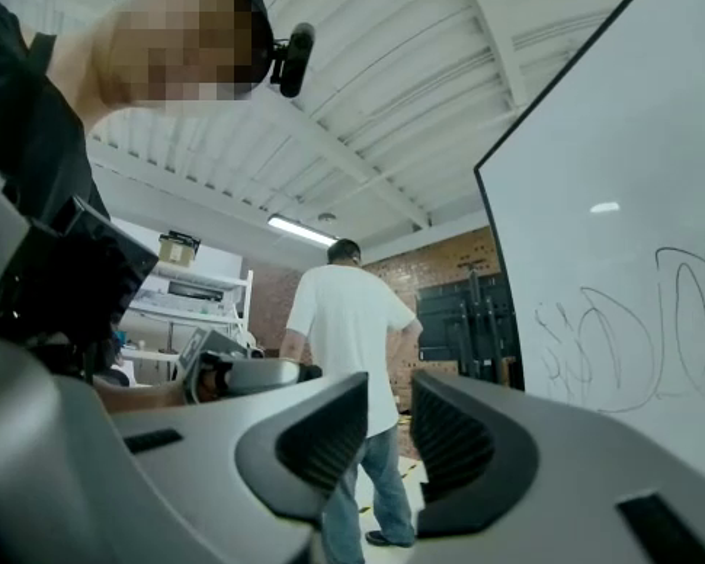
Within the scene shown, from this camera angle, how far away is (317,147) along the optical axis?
1.64 meters

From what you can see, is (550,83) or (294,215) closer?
(550,83)

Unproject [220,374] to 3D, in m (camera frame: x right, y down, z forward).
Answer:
(-0.138, 0.096, 0.210)

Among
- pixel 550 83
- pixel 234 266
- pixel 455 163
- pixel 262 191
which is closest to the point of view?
pixel 550 83

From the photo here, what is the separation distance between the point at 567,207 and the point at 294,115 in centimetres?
182.2

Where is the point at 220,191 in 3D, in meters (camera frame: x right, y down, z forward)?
(-1.661, -1.070, 2.432)

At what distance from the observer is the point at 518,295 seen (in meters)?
0.42

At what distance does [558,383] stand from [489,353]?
1432 mm

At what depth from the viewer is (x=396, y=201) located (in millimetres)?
2358

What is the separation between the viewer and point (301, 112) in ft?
4.77

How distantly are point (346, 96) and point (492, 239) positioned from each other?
7.071ft

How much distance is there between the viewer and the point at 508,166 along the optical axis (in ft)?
1.38

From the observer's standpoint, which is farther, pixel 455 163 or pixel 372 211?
pixel 372 211

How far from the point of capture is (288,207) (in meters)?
2.80

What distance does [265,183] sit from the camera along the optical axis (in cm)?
233.9

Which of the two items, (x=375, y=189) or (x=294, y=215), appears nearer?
(x=375, y=189)

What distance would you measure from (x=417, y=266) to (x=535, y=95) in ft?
7.78

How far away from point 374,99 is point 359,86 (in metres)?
0.15

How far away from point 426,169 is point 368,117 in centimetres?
88.3

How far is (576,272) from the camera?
0.899 feet

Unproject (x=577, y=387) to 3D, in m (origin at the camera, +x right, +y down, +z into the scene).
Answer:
(0.396, 0.209, 0.257)

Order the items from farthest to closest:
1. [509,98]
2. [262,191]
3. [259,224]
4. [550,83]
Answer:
[259,224] > [262,191] > [509,98] > [550,83]

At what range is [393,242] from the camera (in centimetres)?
330.1
